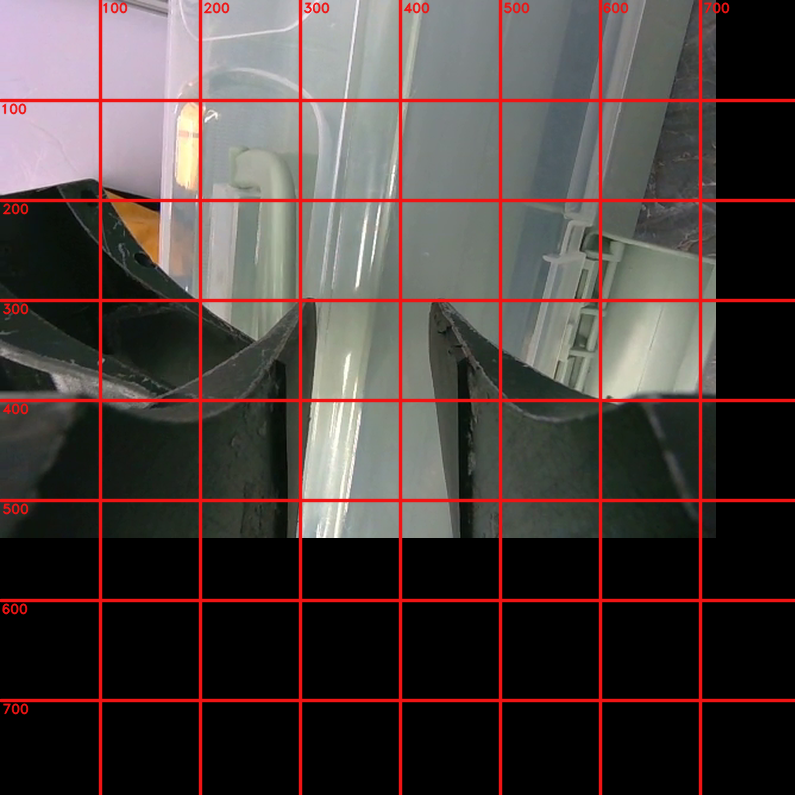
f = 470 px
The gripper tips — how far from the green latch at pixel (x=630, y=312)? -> 0.119 metres
